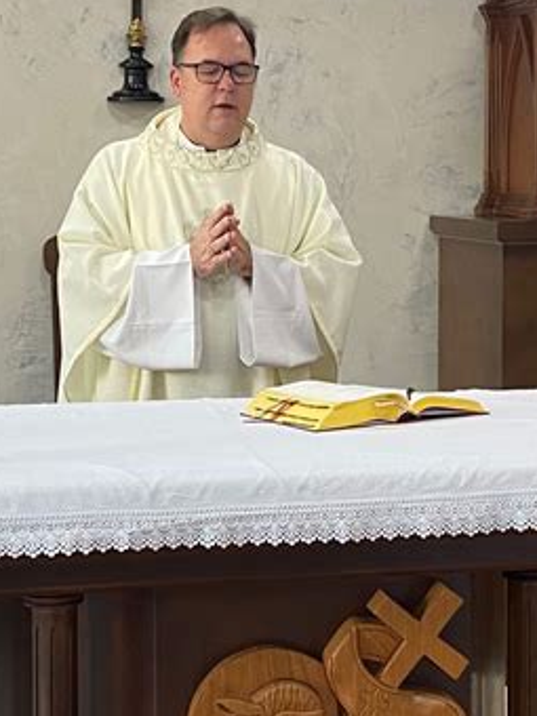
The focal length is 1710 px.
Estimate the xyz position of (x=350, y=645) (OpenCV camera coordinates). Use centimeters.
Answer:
(12, 43, 259)

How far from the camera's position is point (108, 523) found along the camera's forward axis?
244 centimetres

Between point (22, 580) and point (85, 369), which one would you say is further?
point (85, 369)

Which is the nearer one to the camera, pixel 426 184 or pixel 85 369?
pixel 85 369

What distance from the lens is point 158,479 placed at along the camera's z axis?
2.47 meters

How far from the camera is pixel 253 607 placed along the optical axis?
260 centimetres

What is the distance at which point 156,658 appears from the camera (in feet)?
8.47

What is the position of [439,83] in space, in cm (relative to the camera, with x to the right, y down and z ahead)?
(53, -86, 534)

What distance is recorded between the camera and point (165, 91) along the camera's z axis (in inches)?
204

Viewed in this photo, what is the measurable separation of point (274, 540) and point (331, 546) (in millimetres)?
102

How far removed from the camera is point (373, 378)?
17.9 feet

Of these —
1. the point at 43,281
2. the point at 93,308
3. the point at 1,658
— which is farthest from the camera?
the point at 43,281

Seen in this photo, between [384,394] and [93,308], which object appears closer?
[384,394]

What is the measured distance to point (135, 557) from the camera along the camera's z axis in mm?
2472

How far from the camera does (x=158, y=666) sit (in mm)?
2584

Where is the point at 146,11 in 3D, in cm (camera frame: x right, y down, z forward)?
(-37, -104, 513)

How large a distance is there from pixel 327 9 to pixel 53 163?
0.96 meters

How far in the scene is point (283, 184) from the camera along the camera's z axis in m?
4.12

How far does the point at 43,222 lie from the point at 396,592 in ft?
8.94

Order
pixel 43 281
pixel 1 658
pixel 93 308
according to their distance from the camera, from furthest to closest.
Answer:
pixel 43 281 > pixel 93 308 > pixel 1 658

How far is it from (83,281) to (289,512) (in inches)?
62.2

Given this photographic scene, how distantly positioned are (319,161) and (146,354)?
158 centimetres

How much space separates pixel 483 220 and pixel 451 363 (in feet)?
1.72
